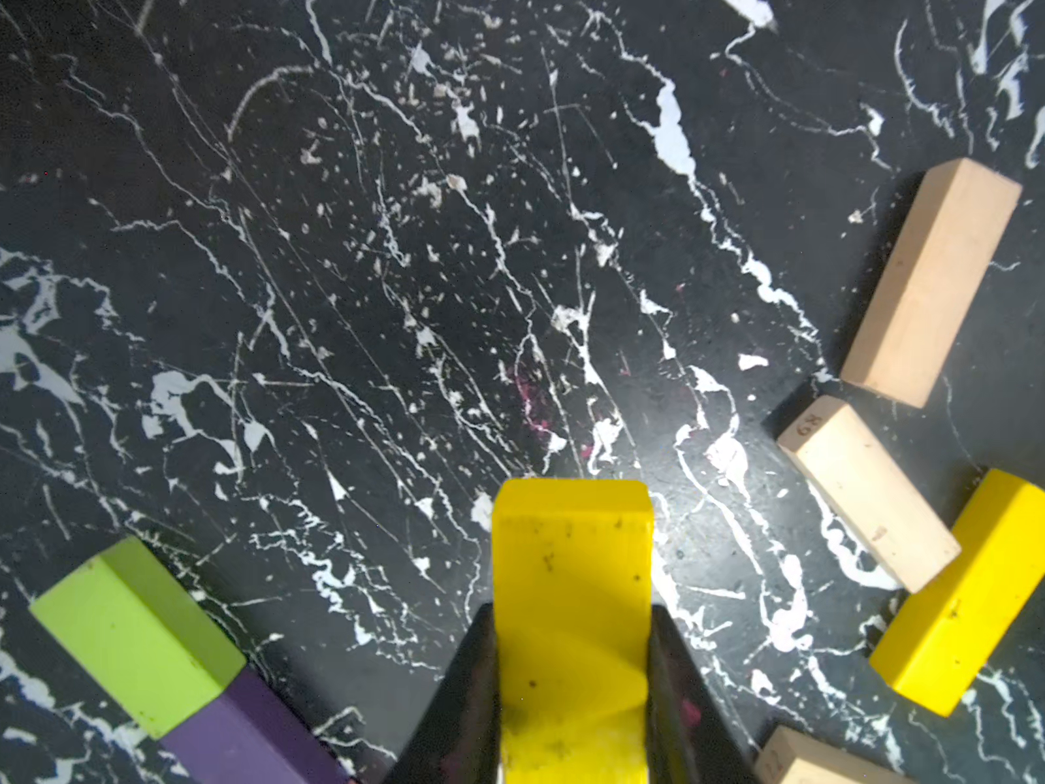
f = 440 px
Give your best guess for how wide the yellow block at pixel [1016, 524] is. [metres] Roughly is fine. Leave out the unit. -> 0.03
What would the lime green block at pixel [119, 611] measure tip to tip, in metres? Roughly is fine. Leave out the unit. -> 0.06
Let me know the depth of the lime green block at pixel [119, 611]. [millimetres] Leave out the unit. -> 146
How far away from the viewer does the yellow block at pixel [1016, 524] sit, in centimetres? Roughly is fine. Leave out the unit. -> 16
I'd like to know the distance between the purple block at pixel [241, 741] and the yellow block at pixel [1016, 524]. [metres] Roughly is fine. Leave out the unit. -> 0.29
